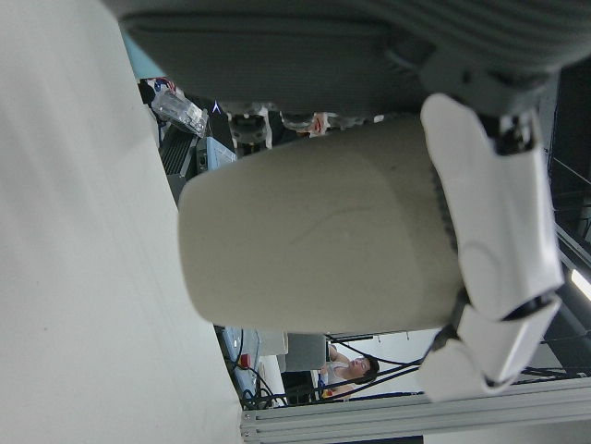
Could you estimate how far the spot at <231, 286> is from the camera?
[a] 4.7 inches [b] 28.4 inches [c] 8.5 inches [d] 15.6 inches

[a] 4.7 inches

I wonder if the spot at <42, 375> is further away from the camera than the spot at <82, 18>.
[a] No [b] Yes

[a] No

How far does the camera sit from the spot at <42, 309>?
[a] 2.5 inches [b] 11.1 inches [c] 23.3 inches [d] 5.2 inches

[b] 11.1 inches

